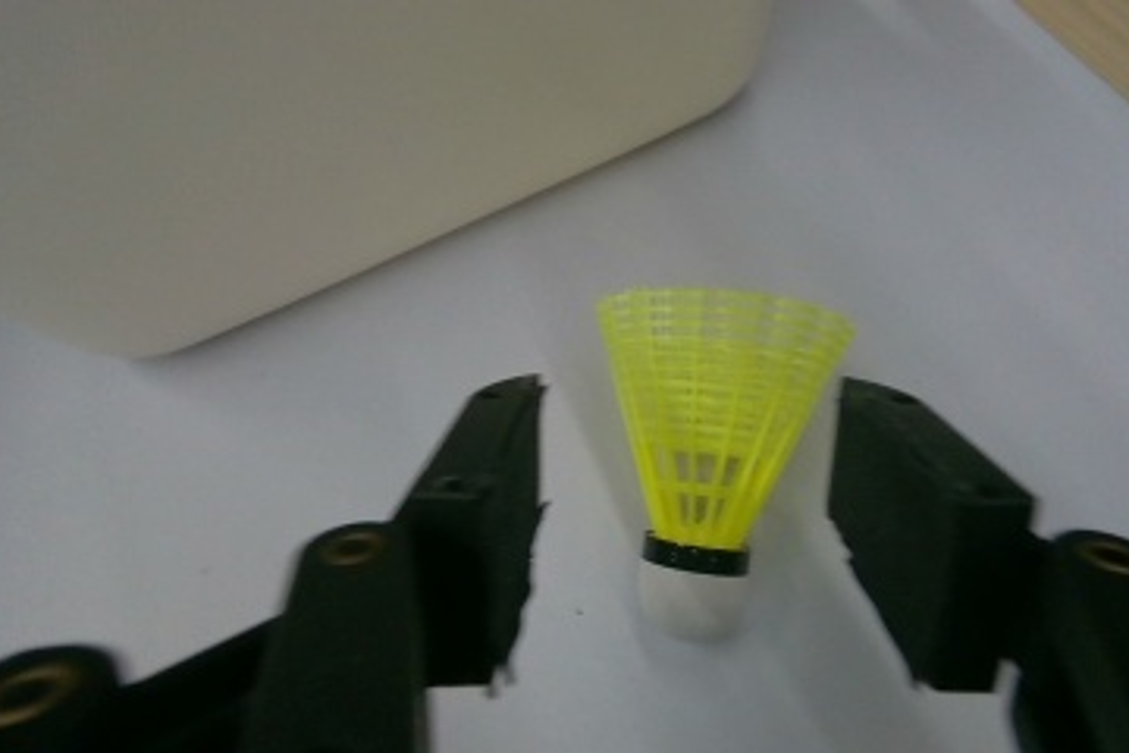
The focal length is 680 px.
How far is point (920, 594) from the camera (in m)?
0.078
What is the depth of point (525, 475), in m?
0.092
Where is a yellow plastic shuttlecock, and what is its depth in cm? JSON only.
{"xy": [726, 352], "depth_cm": 15.9}
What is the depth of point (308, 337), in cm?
21.5
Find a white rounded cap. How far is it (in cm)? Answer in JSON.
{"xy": [691, 603], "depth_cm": 16.5}
